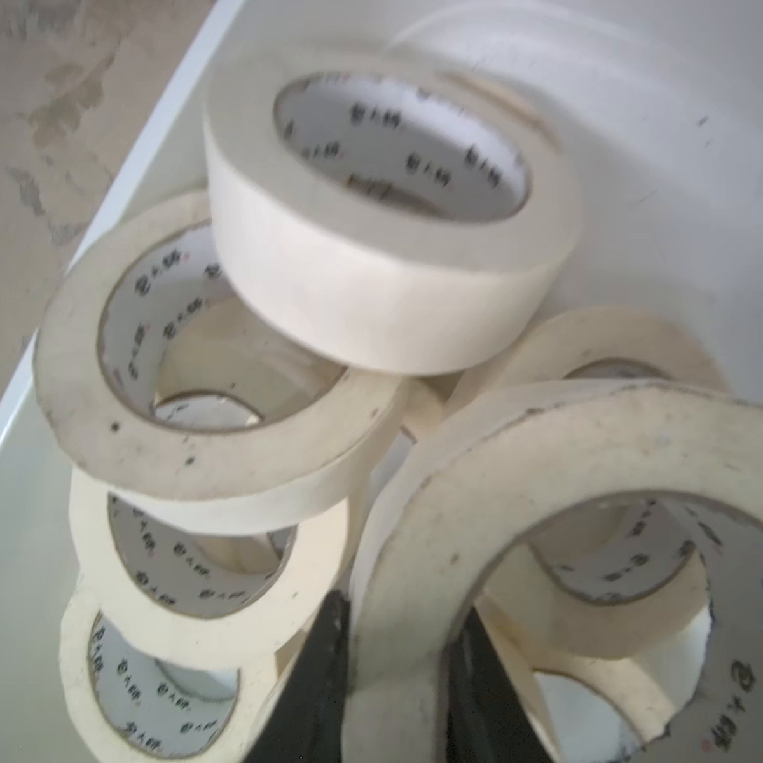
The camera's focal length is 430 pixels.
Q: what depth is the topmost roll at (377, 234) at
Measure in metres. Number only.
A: 0.102
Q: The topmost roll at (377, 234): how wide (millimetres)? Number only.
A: 98
